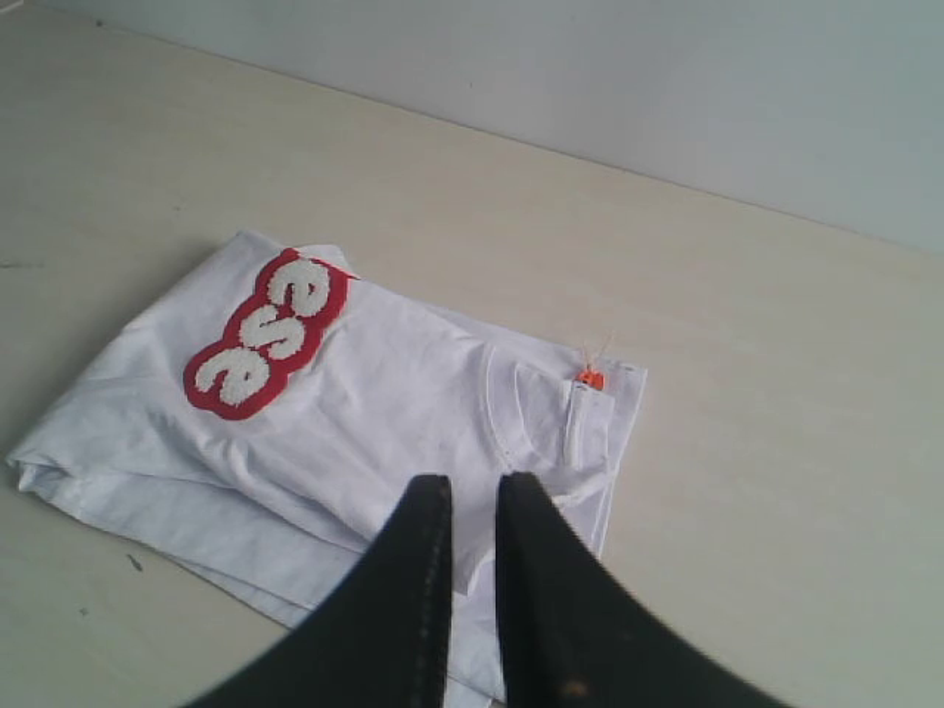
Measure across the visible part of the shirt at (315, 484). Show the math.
Actual span ≈ 20.6 cm
Endpoints: (253, 608), (409, 300)
Span in pixels = sqrt((409 - 253)^2 + (608 - 300)^2) = 345 px
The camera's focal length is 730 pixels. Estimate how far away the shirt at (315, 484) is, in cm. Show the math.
Distance = focal length * actual span / span in pixels = 730 * 20.6 / 345 = 43.6 cm
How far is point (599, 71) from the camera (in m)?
0.596
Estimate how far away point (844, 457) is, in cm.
45.1
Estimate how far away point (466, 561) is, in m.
0.384
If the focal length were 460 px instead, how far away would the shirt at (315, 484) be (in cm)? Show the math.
Distance = focal length * actual span / span in pixels = 460 * 20.6 / 345 = 27.5 cm
